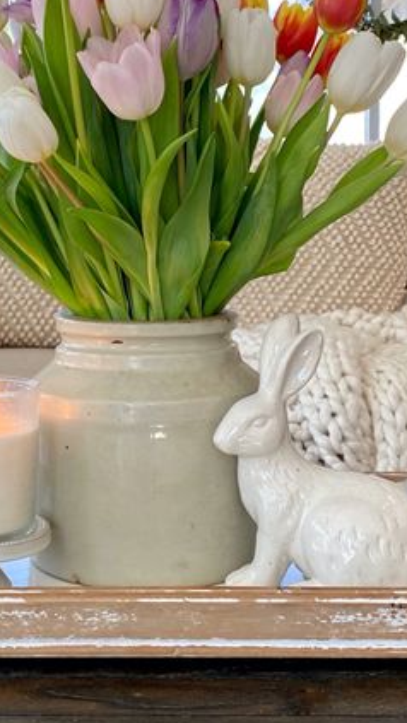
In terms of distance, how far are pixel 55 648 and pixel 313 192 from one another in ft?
5.39

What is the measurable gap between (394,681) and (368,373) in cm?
105

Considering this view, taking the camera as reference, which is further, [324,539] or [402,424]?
[402,424]

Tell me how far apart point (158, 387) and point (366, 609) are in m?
0.18

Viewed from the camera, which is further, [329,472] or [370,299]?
[370,299]

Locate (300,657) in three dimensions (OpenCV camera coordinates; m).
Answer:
(0.05, 0.15, 0.61)

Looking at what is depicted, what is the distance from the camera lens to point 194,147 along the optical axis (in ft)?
2.32

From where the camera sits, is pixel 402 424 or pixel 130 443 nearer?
pixel 130 443

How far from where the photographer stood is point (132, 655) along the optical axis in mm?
607

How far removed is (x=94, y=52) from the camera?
633 millimetres

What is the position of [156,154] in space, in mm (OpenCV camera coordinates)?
(-28, -123, 675)

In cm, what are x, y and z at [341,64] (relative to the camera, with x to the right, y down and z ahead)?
(8, -17, 67)

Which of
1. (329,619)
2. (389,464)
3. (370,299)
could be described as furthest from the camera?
(370,299)

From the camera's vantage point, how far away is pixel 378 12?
3551mm

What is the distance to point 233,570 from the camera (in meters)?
0.71

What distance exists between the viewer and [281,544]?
669 millimetres

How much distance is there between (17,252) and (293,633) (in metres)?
0.29

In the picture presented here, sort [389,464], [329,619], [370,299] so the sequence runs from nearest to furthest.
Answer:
[329,619] → [389,464] → [370,299]

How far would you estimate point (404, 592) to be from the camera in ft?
2.04

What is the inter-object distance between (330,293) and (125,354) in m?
1.45

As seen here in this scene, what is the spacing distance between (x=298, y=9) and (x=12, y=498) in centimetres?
35

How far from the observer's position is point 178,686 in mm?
603

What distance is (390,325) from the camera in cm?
188
